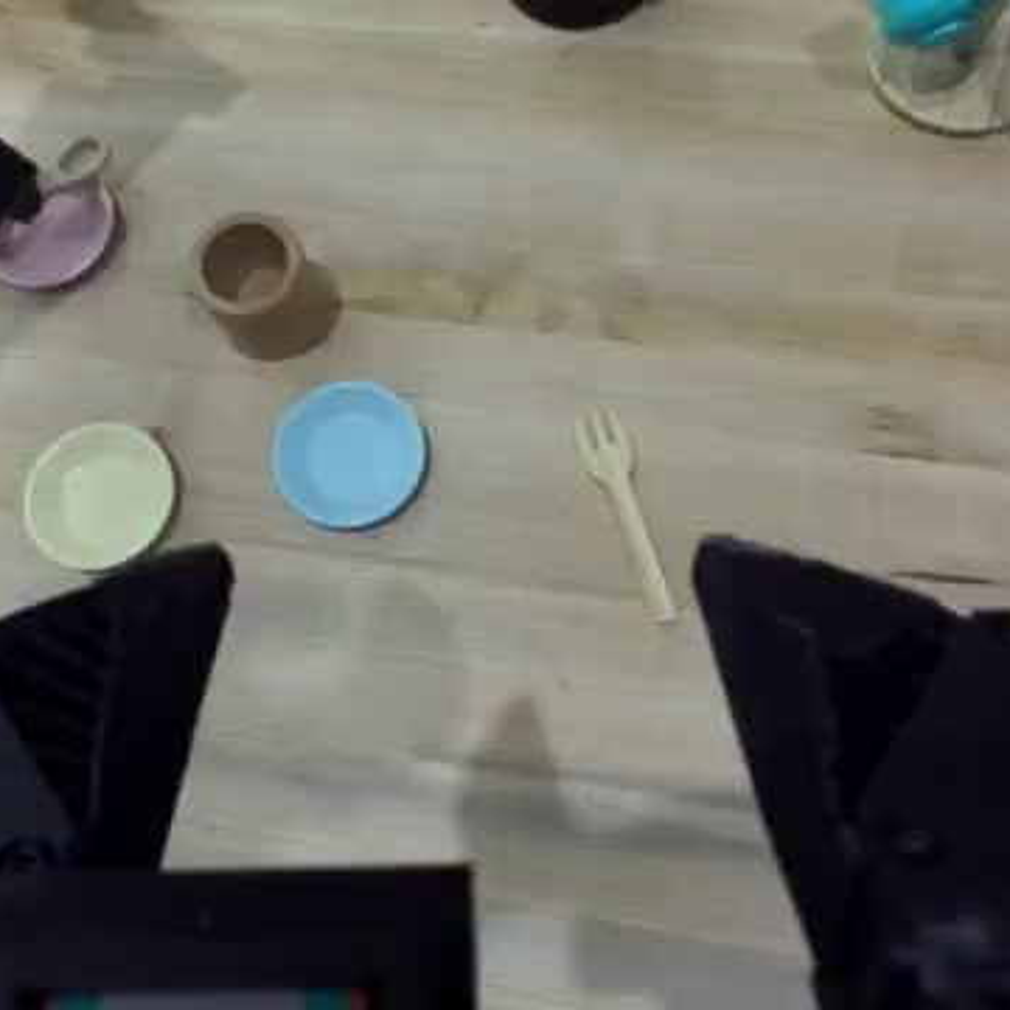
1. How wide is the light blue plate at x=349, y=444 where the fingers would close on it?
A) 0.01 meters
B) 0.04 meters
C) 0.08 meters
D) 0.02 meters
C
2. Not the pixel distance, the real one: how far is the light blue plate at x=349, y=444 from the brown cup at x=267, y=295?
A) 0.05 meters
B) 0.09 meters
B
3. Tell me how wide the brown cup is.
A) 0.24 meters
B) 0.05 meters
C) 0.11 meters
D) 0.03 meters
B
